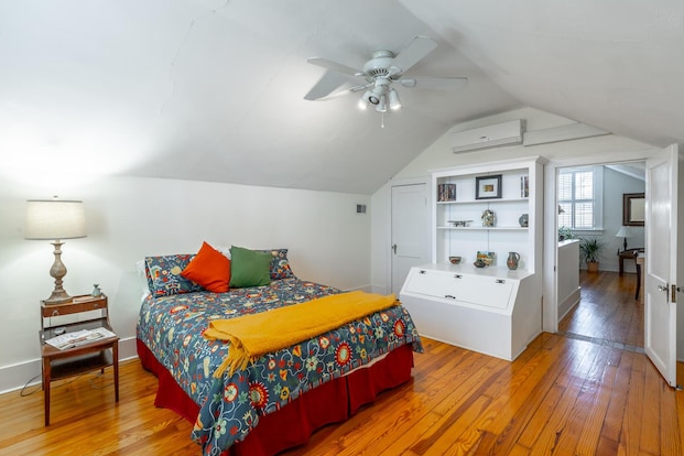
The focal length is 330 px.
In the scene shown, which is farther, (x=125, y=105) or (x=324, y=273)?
(x=324, y=273)

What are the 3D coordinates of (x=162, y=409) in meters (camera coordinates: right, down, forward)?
(-1.24, 1.25, 2.26)

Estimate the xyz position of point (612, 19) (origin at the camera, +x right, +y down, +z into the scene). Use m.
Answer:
(1.00, -0.77, 1.23)

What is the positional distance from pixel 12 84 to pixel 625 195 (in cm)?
978

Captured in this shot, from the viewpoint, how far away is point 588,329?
375 centimetres

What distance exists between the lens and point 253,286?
10.7 feet

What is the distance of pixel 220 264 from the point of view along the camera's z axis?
314cm

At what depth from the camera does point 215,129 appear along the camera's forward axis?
2.96 metres

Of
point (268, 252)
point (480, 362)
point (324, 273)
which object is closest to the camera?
point (480, 362)

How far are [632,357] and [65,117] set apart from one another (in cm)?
504

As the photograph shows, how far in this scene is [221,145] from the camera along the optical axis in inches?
125

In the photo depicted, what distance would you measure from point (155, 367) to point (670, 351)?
394 centimetres

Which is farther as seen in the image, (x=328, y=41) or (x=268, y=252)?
(x=268, y=252)

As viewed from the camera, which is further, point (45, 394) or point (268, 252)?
point (268, 252)

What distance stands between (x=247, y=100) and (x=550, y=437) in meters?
3.17

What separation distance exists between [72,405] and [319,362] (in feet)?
6.16

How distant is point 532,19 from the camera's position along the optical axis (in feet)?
4.82

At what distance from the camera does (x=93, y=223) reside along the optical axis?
291 centimetres

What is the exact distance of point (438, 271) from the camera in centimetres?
366

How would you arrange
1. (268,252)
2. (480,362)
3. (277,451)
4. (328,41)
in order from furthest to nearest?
(268,252)
(480,362)
(328,41)
(277,451)

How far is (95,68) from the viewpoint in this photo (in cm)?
208

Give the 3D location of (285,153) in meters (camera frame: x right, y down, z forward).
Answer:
(-0.62, -0.82, 3.66)

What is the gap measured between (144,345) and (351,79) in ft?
9.03
